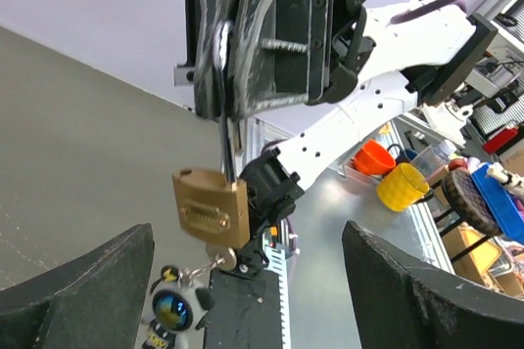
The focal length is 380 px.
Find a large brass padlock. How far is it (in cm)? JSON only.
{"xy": [212, 204], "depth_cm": 14.2}
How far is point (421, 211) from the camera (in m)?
0.978
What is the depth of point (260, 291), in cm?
57.0
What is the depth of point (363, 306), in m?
0.121
